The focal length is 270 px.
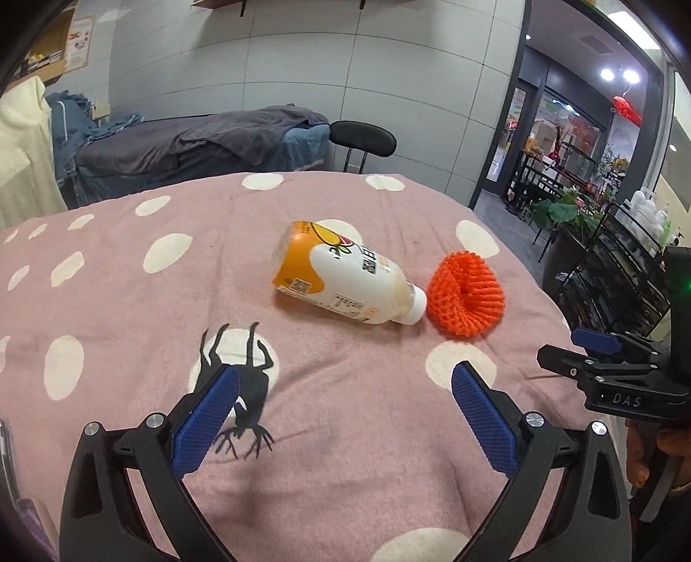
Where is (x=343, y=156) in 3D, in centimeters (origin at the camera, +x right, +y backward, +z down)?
(-1.8, -114.3, -63.4)

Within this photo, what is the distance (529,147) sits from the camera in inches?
115.78

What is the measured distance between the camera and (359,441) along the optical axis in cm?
14.3

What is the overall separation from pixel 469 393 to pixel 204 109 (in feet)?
6.150

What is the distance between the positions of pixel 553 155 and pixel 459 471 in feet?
15.427

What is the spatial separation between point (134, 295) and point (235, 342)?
143 millimetres

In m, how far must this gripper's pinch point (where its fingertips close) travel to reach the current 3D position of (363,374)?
0.070

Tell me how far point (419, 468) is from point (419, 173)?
129.8 centimetres

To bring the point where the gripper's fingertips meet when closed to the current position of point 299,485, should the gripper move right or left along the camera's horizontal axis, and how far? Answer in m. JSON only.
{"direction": "left", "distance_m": 0.026}

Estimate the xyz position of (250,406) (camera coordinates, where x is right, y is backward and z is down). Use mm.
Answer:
(-60, -147, 73)

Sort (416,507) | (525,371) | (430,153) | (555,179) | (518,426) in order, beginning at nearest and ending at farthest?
(518,426)
(416,507)
(525,371)
(430,153)
(555,179)

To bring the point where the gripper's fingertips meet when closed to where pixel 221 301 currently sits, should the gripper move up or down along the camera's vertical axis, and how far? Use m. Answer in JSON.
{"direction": "up", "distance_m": 0.025}

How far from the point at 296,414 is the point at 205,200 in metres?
0.335

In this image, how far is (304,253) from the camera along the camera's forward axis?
18.6 centimetres

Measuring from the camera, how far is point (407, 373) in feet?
0.711

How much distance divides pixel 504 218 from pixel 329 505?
366.9 centimetres

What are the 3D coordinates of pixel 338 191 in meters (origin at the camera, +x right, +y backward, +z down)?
(-0.012, -0.373, -0.146)

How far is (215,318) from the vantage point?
0.197 meters

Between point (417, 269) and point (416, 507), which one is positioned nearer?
point (416, 507)

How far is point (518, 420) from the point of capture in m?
0.066

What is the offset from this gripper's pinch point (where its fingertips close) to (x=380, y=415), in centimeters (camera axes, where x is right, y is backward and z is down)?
(2.3, -3.2, 4.9)

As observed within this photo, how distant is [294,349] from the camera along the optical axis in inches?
7.39

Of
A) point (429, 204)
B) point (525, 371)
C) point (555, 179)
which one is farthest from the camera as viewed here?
point (555, 179)

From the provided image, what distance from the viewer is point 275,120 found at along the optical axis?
2.372 feet

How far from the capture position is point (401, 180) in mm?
438

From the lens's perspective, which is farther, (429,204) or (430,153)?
(430,153)

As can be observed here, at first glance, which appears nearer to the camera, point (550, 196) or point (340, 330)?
point (340, 330)
